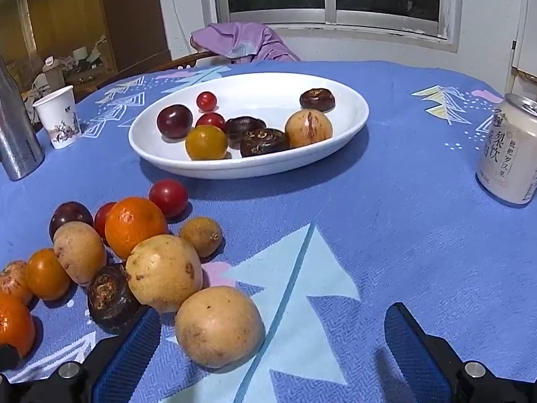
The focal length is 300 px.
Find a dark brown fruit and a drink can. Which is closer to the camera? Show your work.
Dark brown fruit: pixel (265, 140), depth ≈ 25.0 cm
Drink can: pixel (522, 136), depth ≈ 17.7 cm
Compare the depths: 17.7 < 25.0
Closer: drink can
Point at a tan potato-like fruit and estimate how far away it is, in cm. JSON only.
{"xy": [218, 325], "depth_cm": 13.4}
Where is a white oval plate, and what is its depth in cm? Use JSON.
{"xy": [267, 96], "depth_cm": 38.7}
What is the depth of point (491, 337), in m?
0.14
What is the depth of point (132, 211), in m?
0.18
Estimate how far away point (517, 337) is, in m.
0.13
